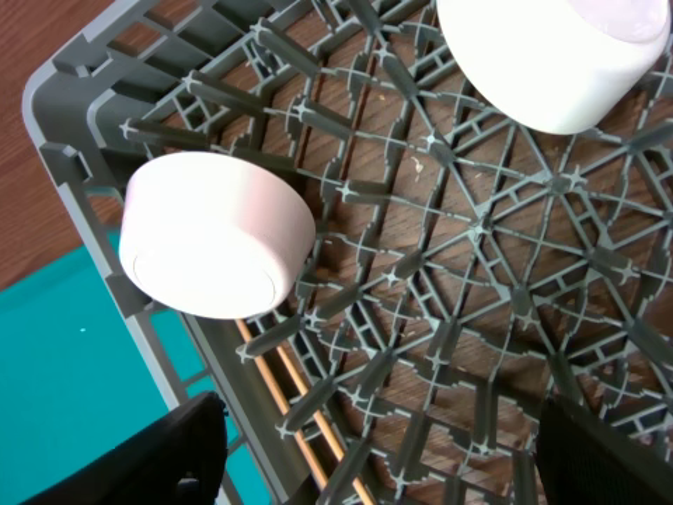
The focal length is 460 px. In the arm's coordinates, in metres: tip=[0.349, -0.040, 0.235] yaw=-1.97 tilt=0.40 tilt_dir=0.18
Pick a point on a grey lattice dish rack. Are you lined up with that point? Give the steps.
Grey lattice dish rack: pixel (466, 309)
Where the gripper would land: (457, 269)
Error right in the image ≈ 0.006 m
Error up in the image ≈ -0.028 m
Image right, in the arm's axes = (cos(yaw), sin(yaw)) = (cos(-1.97), sin(-1.97)) = (-0.389, -0.921)
Image up, in the arm's axes = (-sin(yaw), cos(yaw)) = (0.921, -0.389)
Move = error right × image right + error up × image up = 0.006 × (-0.389, -0.921) + (-0.028) × (0.921, -0.389) = (-0.028, 0.005) m
Goal = tip + move = (0.349, -0.040) + (-0.028, 0.005) = (0.321, -0.035) m
Length of the move = √((-0.028)² + 0.005²) = 0.028 m
Lined up (within 0.02 m)? 0.028 ≥ 0.02, so no
